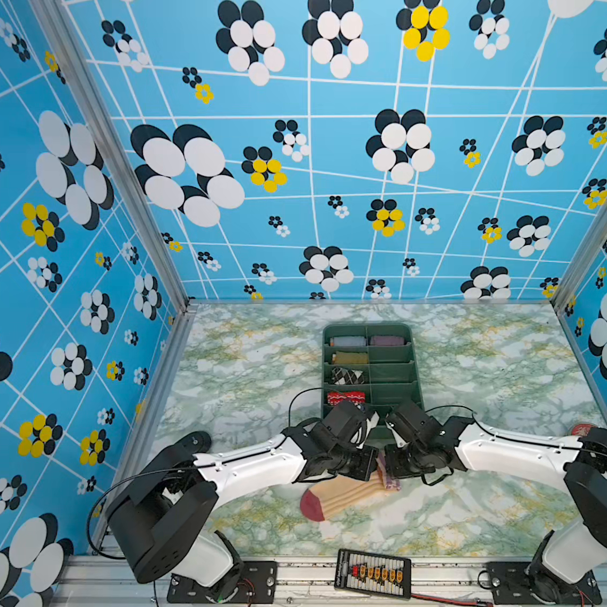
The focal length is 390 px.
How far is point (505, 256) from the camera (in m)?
1.129
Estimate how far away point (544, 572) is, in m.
0.649
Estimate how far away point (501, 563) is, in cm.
76.7
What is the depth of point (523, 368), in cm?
107.0
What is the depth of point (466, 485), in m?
0.872
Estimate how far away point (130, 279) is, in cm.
101.8
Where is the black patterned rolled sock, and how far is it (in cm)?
(343, 376), 97.7 cm
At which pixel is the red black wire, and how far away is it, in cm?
(489, 606), 72.1 cm
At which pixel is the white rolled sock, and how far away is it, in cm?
(344, 340), 105.3 cm
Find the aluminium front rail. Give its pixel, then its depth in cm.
(444, 601), 72.7 cm
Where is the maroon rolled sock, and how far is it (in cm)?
(377, 340), 105.4 cm
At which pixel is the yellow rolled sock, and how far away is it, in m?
(342, 358), 1.010 m
